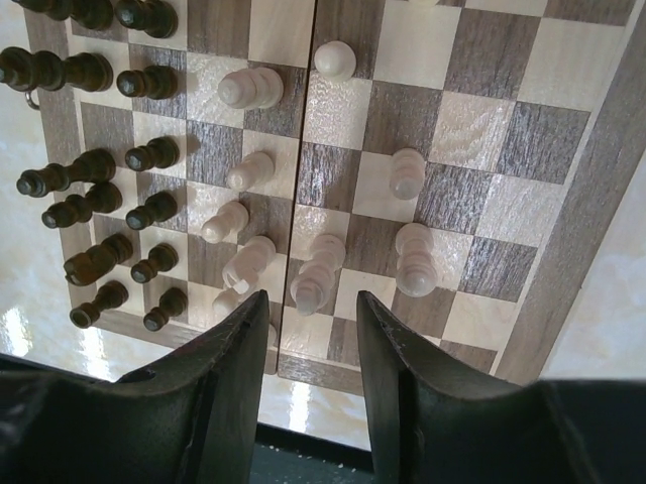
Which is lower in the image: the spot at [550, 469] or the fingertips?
the spot at [550, 469]
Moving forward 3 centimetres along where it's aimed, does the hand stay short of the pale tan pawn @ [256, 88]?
yes
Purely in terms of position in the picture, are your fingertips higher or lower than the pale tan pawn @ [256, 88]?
lower
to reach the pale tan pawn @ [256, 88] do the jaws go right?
no
